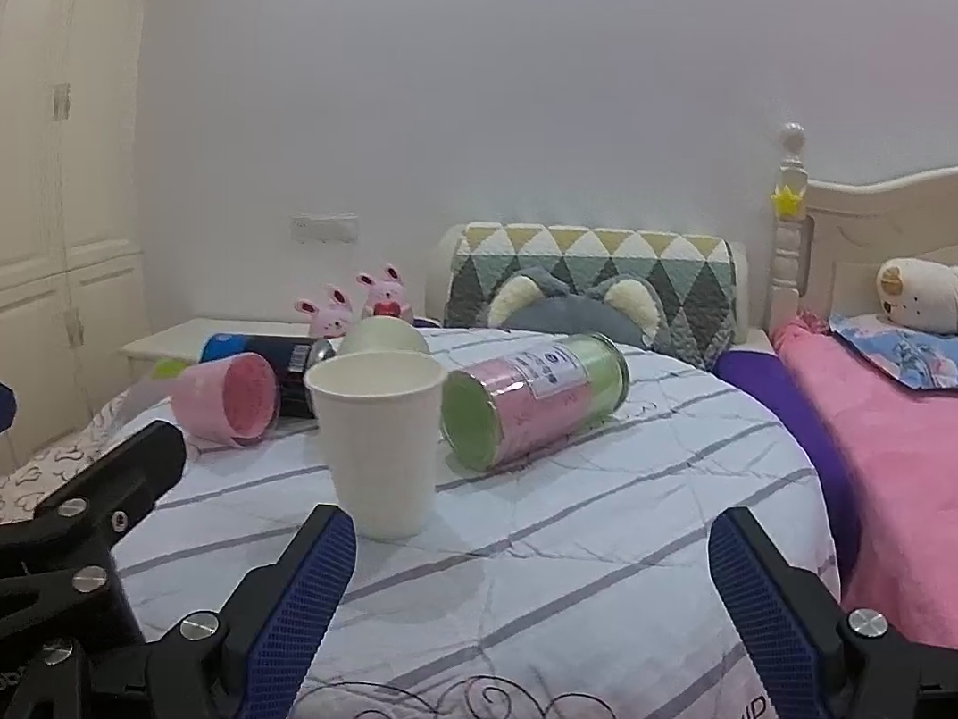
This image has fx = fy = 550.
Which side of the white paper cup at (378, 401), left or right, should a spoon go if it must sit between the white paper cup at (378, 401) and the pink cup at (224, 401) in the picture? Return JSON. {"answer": "left"}
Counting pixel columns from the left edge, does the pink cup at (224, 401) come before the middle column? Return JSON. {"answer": "yes"}
